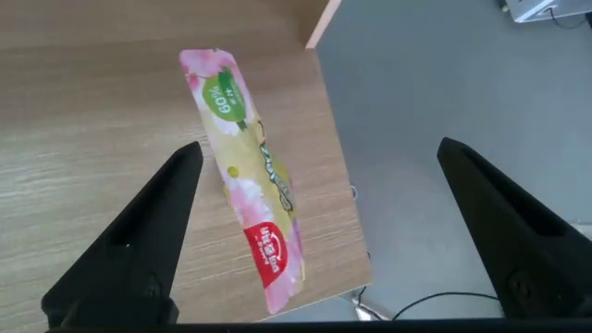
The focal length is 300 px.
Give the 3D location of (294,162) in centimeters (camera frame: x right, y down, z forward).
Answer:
(0.0, -0.4, 39.4)

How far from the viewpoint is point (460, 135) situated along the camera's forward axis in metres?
1.42

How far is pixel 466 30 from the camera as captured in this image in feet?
4.94

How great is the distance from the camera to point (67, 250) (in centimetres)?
31.6

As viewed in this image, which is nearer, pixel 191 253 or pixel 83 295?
pixel 83 295

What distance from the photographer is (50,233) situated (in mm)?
314

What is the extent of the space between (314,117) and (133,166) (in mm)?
235

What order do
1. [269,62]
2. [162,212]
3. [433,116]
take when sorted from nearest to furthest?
[162,212] → [269,62] → [433,116]

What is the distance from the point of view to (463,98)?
1455 mm

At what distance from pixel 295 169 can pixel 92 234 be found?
0.793 ft

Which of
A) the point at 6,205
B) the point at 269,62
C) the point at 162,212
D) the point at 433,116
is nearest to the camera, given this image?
the point at 162,212

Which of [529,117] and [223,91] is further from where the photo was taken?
[529,117]

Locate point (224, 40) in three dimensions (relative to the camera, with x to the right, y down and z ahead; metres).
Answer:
(-0.095, -0.168, 0.403)

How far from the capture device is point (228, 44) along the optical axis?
402 millimetres

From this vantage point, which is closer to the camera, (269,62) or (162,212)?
(162,212)

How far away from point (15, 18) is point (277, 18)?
30.8cm

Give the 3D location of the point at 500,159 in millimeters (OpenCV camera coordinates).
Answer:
(1015, -29, 1467)

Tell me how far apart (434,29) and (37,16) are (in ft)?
5.11

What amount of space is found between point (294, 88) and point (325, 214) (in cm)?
17.5

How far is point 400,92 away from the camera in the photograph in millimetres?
1362

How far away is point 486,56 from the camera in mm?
1524

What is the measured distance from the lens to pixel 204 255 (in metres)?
0.35

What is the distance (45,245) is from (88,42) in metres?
0.24
